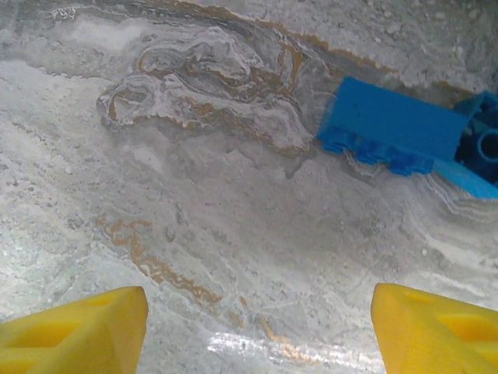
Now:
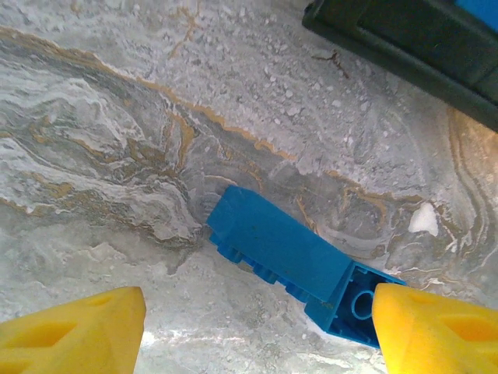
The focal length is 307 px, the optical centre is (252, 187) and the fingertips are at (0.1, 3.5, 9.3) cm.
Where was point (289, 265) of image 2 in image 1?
[403, 132]
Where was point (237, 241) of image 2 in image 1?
[342, 122]
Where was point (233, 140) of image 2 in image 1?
[337, 60]
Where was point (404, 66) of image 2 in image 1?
out of view
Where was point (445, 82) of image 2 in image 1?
out of view
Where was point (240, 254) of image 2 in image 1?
[349, 134]
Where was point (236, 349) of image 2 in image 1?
[352, 256]
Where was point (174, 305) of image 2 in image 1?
[292, 206]
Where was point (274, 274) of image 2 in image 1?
[389, 147]
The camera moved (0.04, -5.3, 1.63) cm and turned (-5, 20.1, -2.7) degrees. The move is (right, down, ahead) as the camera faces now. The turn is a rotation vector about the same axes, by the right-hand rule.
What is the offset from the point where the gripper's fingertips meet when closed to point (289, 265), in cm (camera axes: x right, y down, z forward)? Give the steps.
Same point in image 1: (403, 132)
Lens distortion: small
Without the rotation = (403, 132) rotated by (5, -20.1, 2.7) degrees = (289, 115)
Disparity in y = 115 - 265 = -150 px
Pixels from centre = 115 - 187 = -72 px
Depth = (focal length * move down - pixels from centre * move ahead) / disparity = (307 * (-5.3) - (-72) * 1.63) / (-150) = (-1627.1 - (-117.36)) / (-150) = -1509.74 / (-150) = 10.1 cm
Right of the camera = (x - centre x) * depth / focal length = (289 - 252) * 10.1 / 307 = 1.2 cm
Down from the camera = (y - centre y) * depth / focal length = (265 - 187) * 10.1 / 307 = 2.6 cm
From the fingertips = (right, down, depth) - fingertips = (1.2, 2.6, 10.1) - (0.1, 3.5, 9.3) = (1.1, -0.9, 0.8) cm
Is that point where the fingertips would close? maybe
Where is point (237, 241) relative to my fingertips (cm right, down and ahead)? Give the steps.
Same point in image 1: (342, 122)
Lens distortion: small
Without the rotation = (342, 122) rotated by (5, -20.1, 2.7) degrees = (236, 98)
Disparity in y = 98 - 241 = -143 px
Pixels from centre = 98 - 187 = -89 px
Depth = (focal length * move down - pixels from centre * move ahead) / disparity = (307 * (-5.3) - (-89) * 1.63) / (-143) = (-1627.1 - (-145.07)) / (-143) = -1482.03 / (-143) = 10.4 cm
Right of the camera = (x - centre x) * depth / focal length = (237 - 252) * 10.4 / 307 = -0.5 cm
Down from the camera = (y - centre y) * depth / focal length = (241 - 187) * 10.4 / 307 = 1.8 cm
From the fingertips = (right, down, depth) - fingertips = (-0.5, 1.8, 10.4) - (0.1, 3.5, 9.3) = (-0.6, -1.7, 1.1) cm
Is that point where the fingertips would close? no
